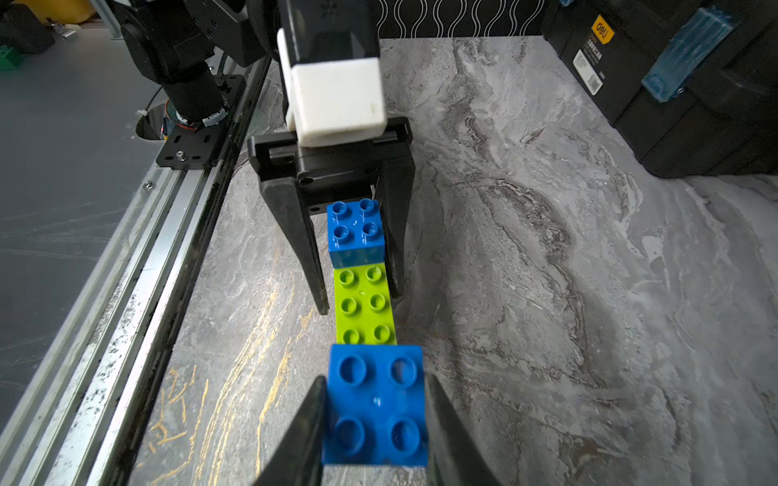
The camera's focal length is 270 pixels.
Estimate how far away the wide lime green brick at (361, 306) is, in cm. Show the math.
Physical size ≈ 3.0 cm
Edge pixels: (335, 310), (390, 303)
Size in the image = sqrt((390 - 335)^2 + (310 - 303)^2) = 55 px
Distance from the camera = focal length * physical size / size in the image = 270 * 3.0 / 55 = 14.7 cm
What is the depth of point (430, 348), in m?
0.242
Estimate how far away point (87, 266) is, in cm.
28.4
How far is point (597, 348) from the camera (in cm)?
24.4
